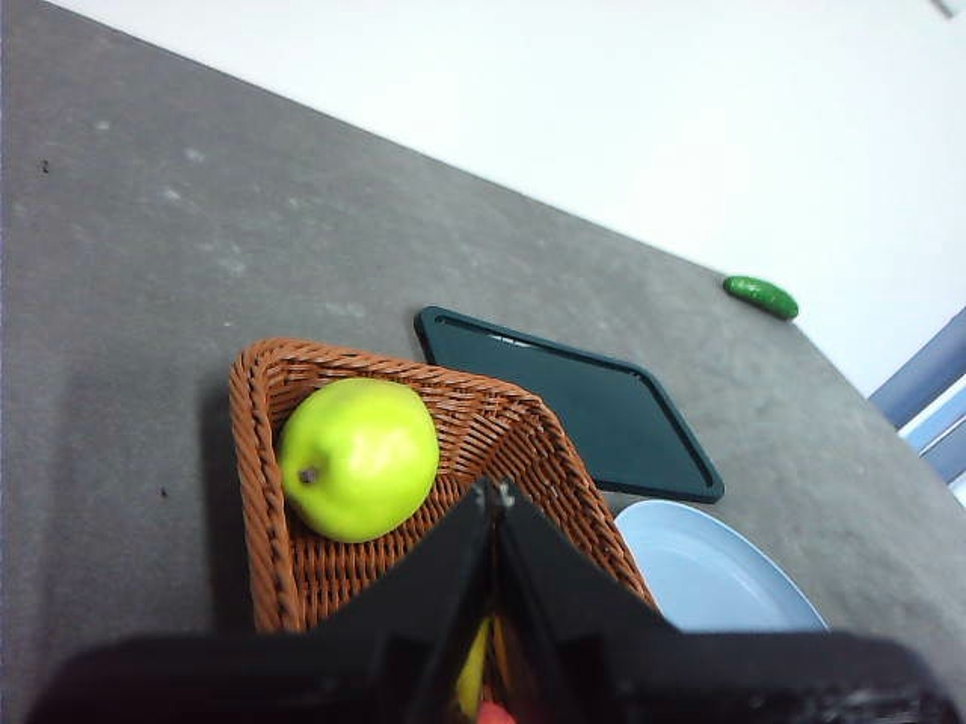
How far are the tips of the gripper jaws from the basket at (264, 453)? Approx. 7 inches.
